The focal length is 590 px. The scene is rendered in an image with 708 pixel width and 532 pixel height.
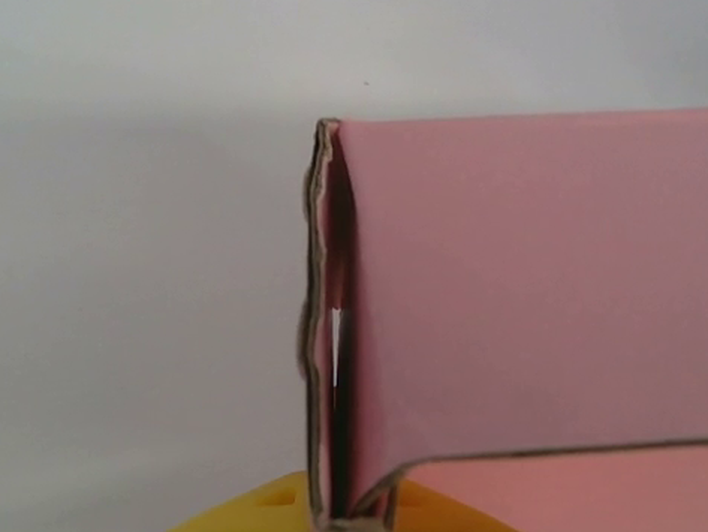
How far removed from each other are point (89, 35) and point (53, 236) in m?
0.12

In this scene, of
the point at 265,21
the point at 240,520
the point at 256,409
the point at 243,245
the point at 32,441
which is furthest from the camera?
the point at 265,21

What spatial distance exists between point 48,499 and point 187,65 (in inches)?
8.36

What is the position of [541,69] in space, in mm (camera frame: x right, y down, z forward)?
(128, -135, 417)

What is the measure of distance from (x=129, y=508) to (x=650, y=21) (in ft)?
1.77

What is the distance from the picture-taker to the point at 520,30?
43.1 centimetres

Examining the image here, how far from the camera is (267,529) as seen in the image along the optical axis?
7.1cm

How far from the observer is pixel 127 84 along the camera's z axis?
0.28 meters

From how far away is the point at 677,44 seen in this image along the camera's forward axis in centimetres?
51.3

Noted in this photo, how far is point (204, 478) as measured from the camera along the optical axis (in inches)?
8.07

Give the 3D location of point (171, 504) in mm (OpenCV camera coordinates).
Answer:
(-63, 83, 197)

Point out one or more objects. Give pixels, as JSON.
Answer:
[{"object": "paper box", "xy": [562, 274]}]

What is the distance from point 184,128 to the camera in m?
0.28

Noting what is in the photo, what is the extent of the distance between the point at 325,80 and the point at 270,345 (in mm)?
164

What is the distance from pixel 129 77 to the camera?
27.9 cm

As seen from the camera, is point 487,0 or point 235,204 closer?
point 235,204

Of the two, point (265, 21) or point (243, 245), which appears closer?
point (243, 245)

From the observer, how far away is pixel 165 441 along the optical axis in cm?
20.6
